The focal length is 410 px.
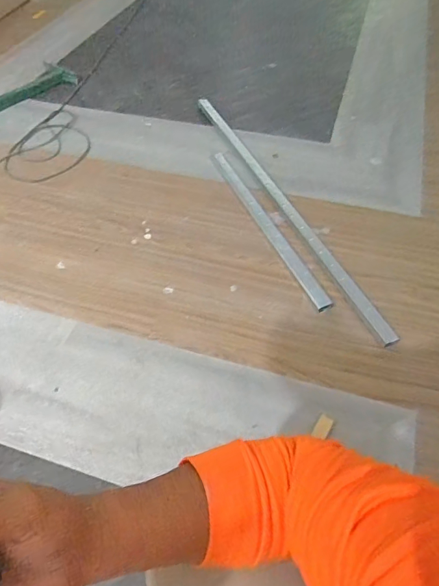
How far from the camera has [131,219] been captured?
3.830ft

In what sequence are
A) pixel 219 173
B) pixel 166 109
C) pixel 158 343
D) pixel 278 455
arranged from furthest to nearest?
pixel 166 109 > pixel 219 173 > pixel 158 343 > pixel 278 455

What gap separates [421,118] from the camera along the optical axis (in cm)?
143.6

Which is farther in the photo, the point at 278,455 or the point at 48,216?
the point at 48,216

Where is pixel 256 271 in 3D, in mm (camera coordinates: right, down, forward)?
(96, -56, 1042)

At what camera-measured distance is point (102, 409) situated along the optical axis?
842 millimetres

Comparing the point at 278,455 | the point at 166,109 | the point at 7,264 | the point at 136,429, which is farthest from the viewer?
the point at 166,109

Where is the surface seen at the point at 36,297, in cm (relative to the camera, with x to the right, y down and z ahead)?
(-46.4, 1.2, 103.4)

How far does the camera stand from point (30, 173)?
4.345ft

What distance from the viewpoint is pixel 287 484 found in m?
0.365

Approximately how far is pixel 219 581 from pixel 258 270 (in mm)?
755

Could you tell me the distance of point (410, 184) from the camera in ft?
4.110

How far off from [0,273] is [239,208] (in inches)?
26.67

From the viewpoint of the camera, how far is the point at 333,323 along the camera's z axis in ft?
3.114

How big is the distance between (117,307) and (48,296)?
0.190 meters

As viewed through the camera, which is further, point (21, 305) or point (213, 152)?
point (213, 152)

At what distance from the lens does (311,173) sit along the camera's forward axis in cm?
124.2

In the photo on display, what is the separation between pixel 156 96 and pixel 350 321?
129.6 centimetres

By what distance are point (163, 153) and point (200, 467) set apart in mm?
1268

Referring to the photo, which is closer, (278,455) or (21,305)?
(278,455)

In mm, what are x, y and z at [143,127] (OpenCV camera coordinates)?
(-270, -584, 1439)

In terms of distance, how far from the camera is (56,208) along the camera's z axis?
3.991 ft

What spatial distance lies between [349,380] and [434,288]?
36.0 centimetres
